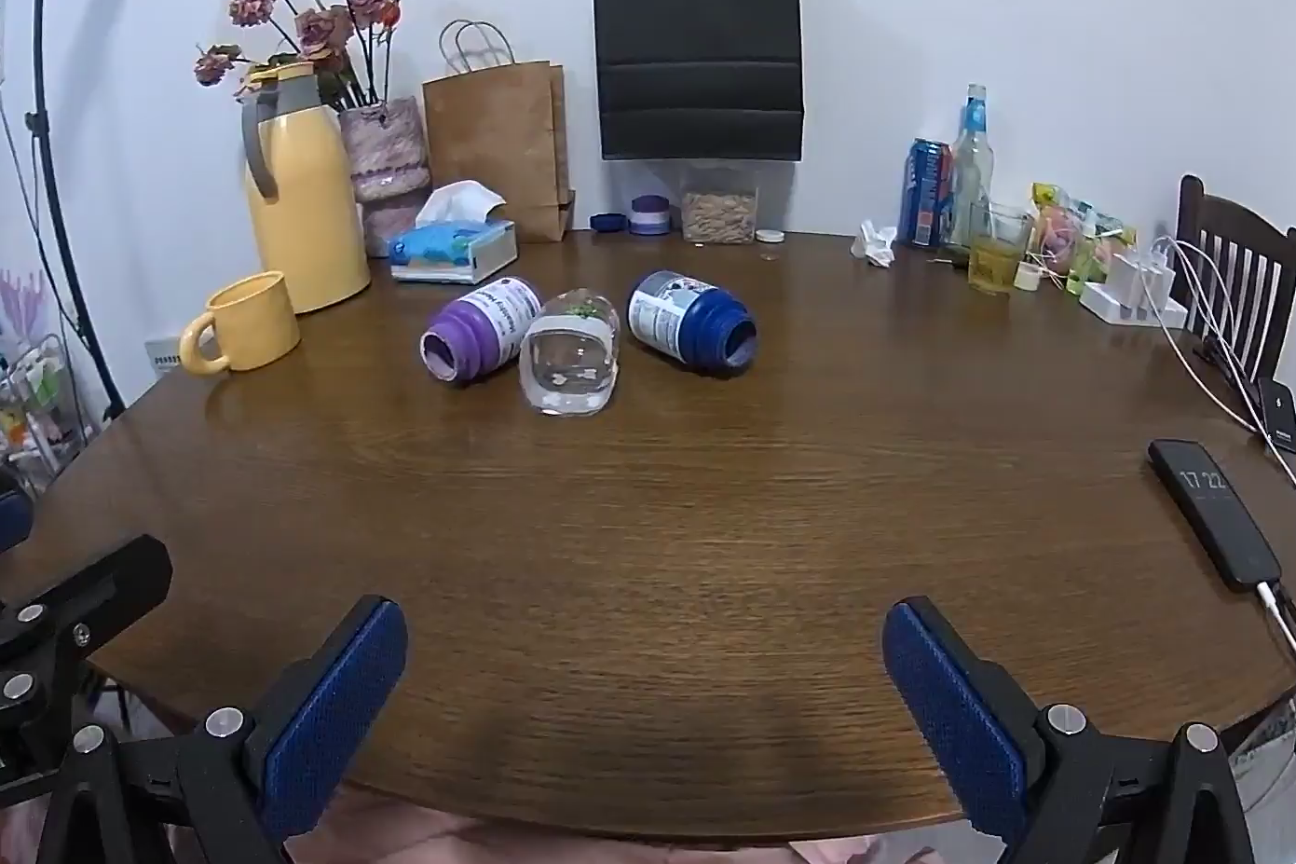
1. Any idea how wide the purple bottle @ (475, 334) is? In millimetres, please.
61
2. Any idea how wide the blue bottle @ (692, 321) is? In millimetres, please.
60
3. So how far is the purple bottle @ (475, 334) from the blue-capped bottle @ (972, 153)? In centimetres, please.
71.7
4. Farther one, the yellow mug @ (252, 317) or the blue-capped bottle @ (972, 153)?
blue-capped bottle
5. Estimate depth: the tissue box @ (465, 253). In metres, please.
0.604
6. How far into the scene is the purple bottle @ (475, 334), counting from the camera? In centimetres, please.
41.1
